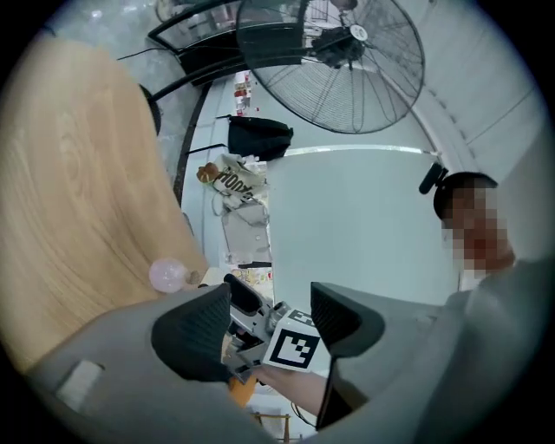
> Out of the surface at (261, 186) and the surface at (344, 115), which one is the farther away? Answer in JSON.
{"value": "surface at (261, 186)"}
> How far are the surface at (261, 186) and the surface at (289, 166) from each other, in centimeters? Answer in JSON.
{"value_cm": 35.1}
> The surface at (273, 285) vs the surface at (289, 166), which is nearer the lens? Answer in JSON.
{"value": "surface at (273, 285)"}
> From the camera, how far is the surface at (254, 115), in centimeters? Answer in JSON.
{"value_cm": 94.8}
> Need the closer of the surface at (366, 239) and the surface at (159, 208) to the camera. Answer in JSON.
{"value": "surface at (159, 208)"}
